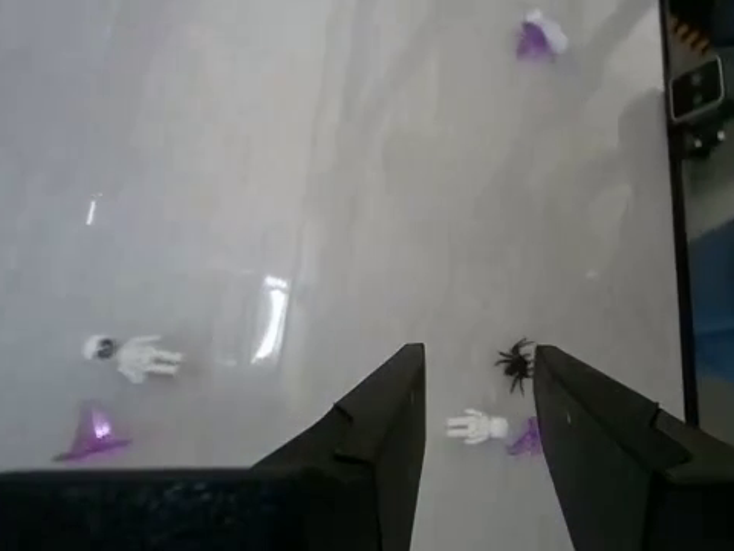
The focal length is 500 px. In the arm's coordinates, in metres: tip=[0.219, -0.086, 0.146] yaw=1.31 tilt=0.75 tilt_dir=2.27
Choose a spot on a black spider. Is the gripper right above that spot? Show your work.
Black spider: pixel (514, 360)
Spot straight below the gripper: (310, 387)
Offset right in the image ≈ 0.121 m
Offset up in the image ≈ 0.018 m
Image right, in the arm's axes = (cos(yaw), sin(yaw)) = (cos(1.31), sin(1.31)) = (0.258, 0.966)
Image up, in the arm's axes = (-sin(yaw), cos(yaw)) = (-0.966, 0.258)
Move = offset right · image right + offset up · image up = 0.121 · (0.258, 0.966) + 0.018 · (-0.966, 0.258) = (0.014, 0.122) m
Target = tip + move = (0.219, -0.086) + (0.014, 0.122) = (0.233, 0.036) m
Length of the move = √(0.014² + 0.122²) = 0.123 m
Lined up (within 0.02 m)? 0.123 ≥ 0.02, so no
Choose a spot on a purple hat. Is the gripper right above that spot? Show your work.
Purple hat: pixel (92, 436)
Spot straight below the gripper: (310, 387)
Offset right in the image ≈ -0.086 m
Offset up in the image ≈ -0.021 m
Image right, in the arm's axes = (cos(yaw), sin(yaw)) = (cos(1.31), sin(1.31)) = (0.258, 0.966)
Image up, in the arm's axes = (-sin(yaw), cos(yaw)) = (-0.966, 0.258)
Move = offset right · image right + offset up · image up = -0.086 · (0.258, 0.966) + (-0.021) · (-0.966, 0.258) = (-0.002, -0.088) m
Target = tip + move = (0.219, -0.086) + (-0.002, -0.088) = (0.217, -0.174) m
Length of the move = √((-0.002)² + (-0.088)²) = 0.088 m
Lined up (within 0.02 m)? 0.088 ≥ 0.02, so no
